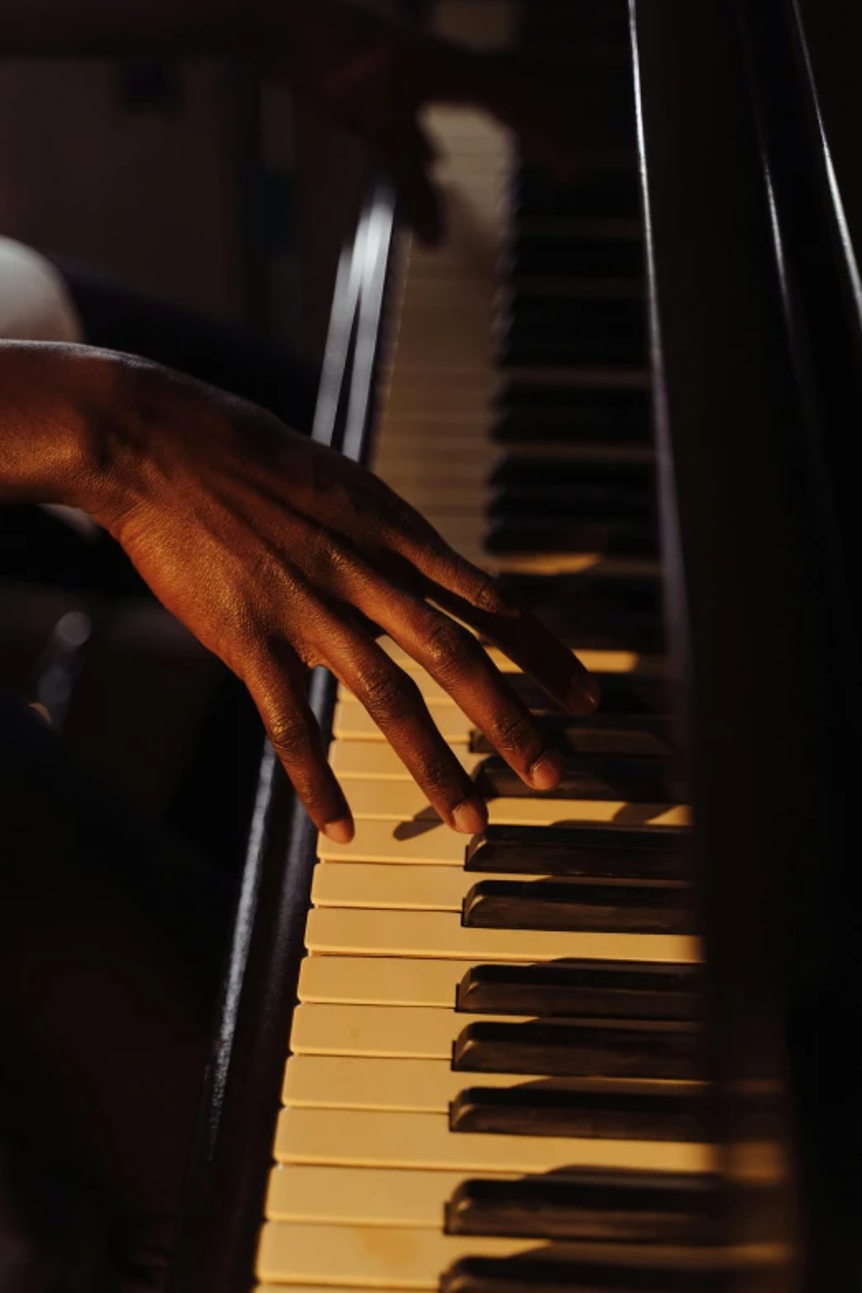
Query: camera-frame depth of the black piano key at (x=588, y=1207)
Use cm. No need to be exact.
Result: About 61 centimeters.
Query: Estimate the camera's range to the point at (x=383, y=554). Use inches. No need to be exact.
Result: About 27 inches.
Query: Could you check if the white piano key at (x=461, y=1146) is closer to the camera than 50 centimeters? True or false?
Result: False.
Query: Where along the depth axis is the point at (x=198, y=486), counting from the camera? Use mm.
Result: About 681 millimeters.
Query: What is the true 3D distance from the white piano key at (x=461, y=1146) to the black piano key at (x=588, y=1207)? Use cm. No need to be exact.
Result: About 5 centimeters.
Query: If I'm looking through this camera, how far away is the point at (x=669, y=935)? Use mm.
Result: About 672 millimeters.
